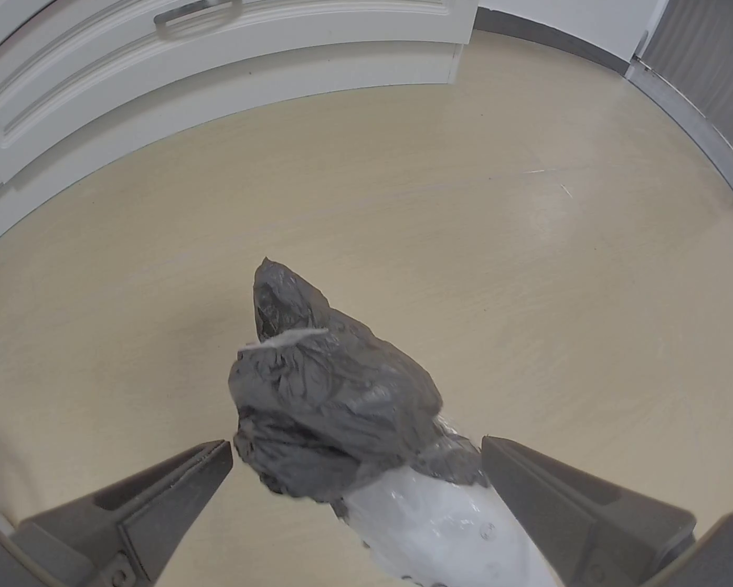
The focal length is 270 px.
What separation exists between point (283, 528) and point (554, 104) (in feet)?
2.727

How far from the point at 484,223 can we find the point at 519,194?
85mm

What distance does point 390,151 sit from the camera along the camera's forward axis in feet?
1.023

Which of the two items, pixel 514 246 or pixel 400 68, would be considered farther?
pixel 400 68

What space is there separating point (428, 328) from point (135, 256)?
294mm

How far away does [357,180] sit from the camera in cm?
28.2

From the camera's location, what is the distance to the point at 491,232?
264 mm

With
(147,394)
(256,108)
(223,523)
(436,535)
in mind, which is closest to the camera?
(436,535)

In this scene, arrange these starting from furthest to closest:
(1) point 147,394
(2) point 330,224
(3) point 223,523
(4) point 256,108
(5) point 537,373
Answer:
1. (4) point 256,108
2. (2) point 330,224
3. (5) point 537,373
4. (1) point 147,394
5. (3) point 223,523

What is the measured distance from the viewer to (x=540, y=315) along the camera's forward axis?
0.225 metres

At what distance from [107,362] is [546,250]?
0.442 m

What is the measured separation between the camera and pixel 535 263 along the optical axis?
0.253m

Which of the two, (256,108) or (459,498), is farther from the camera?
(256,108)

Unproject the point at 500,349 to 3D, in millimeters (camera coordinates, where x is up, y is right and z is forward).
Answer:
(-44, 110, 208)

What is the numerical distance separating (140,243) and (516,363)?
0.376 metres

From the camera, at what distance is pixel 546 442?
0.175 m

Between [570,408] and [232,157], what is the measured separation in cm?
44.2

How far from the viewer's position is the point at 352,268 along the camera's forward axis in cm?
23.2

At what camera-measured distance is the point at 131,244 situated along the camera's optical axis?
0.754 ft

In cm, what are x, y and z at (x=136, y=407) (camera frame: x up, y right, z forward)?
(-8.9, -18.2, 16.1)

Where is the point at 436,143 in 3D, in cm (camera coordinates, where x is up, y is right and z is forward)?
(19.6, 9.2, 32.9)

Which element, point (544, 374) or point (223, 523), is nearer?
point (223, 523)

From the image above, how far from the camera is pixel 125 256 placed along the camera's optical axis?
22.3 centimetres
